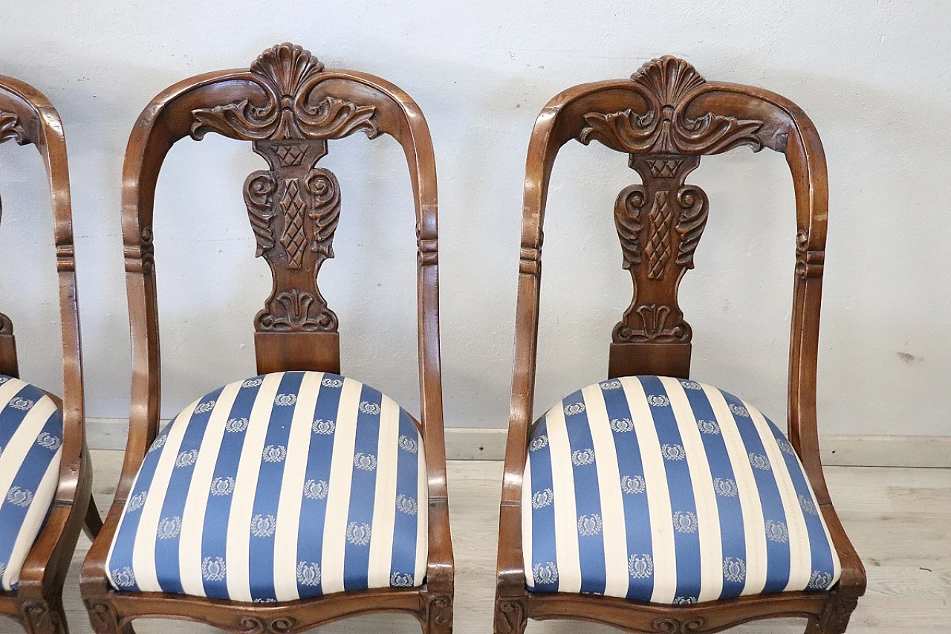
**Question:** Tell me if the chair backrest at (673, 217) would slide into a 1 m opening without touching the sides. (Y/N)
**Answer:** Y

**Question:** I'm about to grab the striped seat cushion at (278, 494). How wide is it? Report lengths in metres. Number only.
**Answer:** 0.41

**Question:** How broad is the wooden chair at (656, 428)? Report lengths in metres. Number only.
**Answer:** 0.41

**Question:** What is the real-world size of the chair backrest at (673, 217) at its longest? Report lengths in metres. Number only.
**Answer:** 0.65

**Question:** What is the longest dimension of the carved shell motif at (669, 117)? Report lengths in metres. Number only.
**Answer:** 0.25

